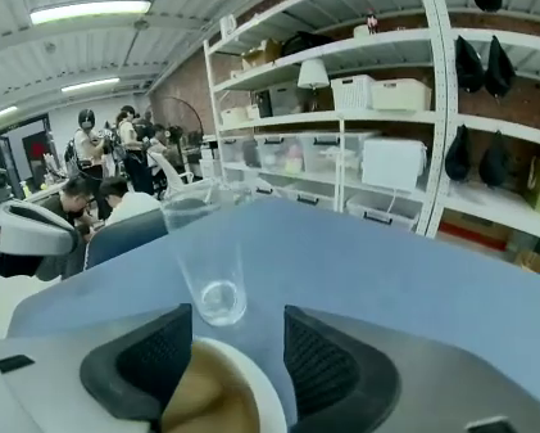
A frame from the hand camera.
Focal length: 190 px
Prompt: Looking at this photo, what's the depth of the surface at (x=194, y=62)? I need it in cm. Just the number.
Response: 281.9

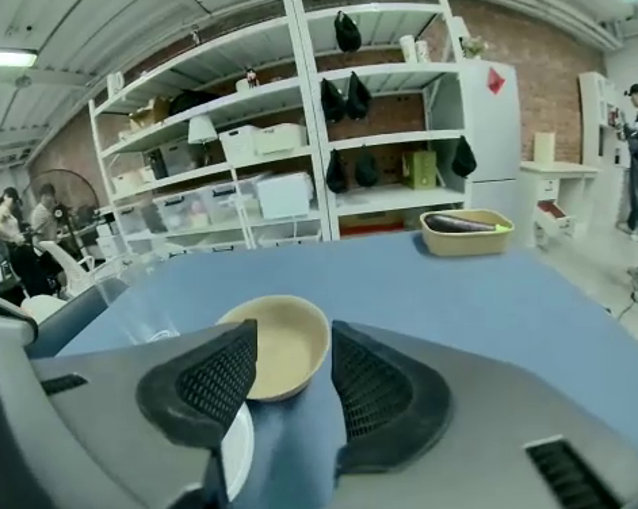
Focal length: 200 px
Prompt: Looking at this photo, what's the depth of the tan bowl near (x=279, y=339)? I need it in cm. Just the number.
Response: 22.9

